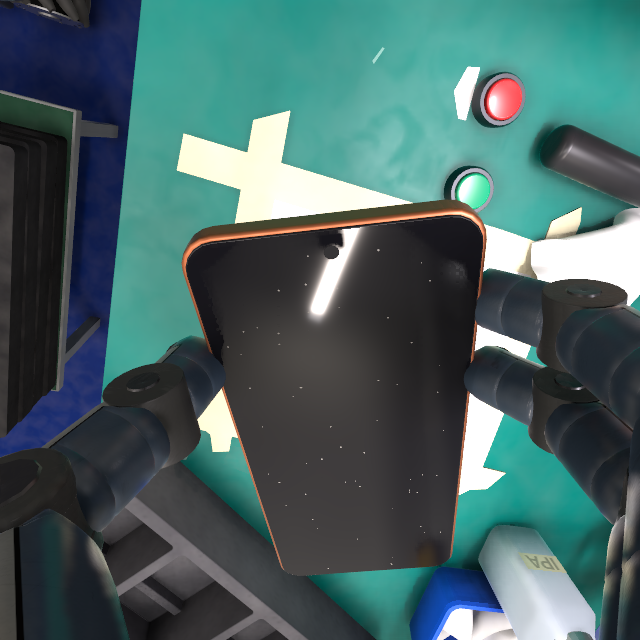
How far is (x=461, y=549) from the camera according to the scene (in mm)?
416

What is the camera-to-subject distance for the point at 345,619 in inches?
16.49

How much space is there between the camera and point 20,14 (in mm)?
867

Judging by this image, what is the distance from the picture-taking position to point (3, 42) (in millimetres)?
880

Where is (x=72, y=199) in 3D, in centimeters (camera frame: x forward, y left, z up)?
(74.4, 40.6, 19.8)

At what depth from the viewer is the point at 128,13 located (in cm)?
88.5

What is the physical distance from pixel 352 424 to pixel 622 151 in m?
0.260

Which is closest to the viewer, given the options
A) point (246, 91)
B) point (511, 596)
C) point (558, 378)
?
point (558, 378)

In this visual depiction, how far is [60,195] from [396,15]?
25.38 inches

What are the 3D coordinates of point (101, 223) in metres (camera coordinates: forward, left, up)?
(1.019, 0.491, 0.217)

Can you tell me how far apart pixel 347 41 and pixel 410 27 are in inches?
1.47

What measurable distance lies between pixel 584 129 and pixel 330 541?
290mm

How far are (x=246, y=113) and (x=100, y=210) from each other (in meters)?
0.873

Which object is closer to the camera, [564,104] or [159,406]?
[159,406]

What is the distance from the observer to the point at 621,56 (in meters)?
0.278

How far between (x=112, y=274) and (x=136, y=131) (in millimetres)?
883

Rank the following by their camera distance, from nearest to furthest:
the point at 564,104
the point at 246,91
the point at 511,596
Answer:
the point at 246,91 < the point at 564,104 < the point at 511,596

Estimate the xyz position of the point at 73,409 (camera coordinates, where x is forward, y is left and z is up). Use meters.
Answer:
(1.176, 0.640, -0.232)

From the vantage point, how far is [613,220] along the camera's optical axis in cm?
31.6

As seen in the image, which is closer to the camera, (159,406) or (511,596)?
(159,406)

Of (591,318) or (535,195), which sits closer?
(591,318)

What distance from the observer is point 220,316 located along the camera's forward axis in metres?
0.114

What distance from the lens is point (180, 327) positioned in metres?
0.311
